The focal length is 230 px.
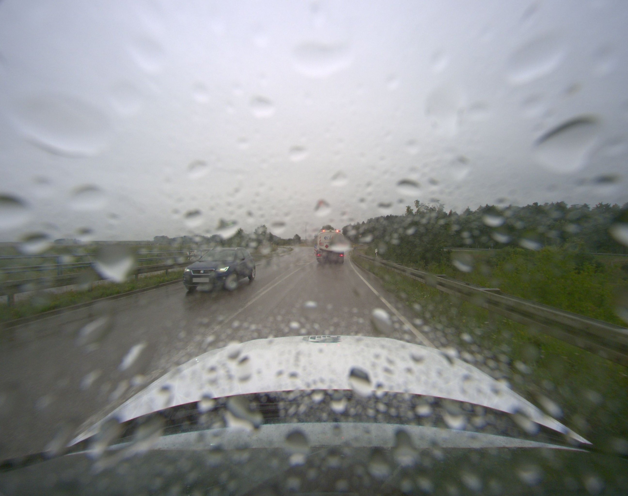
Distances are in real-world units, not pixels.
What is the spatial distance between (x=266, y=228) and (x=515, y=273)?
56503mm

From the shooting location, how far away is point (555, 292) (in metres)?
5.39

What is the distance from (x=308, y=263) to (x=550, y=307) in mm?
16730

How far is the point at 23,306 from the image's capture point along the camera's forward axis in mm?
5945

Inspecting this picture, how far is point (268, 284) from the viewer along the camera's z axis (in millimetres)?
9452

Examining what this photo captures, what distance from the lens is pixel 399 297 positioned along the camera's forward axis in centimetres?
687

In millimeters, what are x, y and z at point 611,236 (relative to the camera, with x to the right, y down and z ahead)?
(86950, -2876, 69790)

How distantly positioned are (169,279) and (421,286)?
10.7m

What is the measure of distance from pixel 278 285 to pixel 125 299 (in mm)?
5058

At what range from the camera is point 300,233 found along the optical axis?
20.8 meters

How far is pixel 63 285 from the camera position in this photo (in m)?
6.57

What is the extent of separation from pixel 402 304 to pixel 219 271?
6311mm

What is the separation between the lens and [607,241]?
7073cm

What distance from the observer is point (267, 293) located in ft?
24.7

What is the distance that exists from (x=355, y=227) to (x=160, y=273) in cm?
1438

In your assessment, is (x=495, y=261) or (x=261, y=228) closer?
(x=495, y=261)

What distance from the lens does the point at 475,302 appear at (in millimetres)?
4097

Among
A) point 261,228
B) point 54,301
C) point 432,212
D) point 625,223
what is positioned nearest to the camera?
point 54,301

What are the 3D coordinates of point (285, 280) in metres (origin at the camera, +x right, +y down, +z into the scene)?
(-1.52, 1.52, 10.65)

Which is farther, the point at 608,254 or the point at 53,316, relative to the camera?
the point at 608,254

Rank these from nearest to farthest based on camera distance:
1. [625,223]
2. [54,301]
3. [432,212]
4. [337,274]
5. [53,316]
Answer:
[53,316], [54,301], [432,212], [337,274], [625,223]

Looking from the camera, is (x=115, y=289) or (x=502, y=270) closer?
(x=502, y=270)

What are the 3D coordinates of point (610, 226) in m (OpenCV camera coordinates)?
(88.51, -6.06, 71.16)
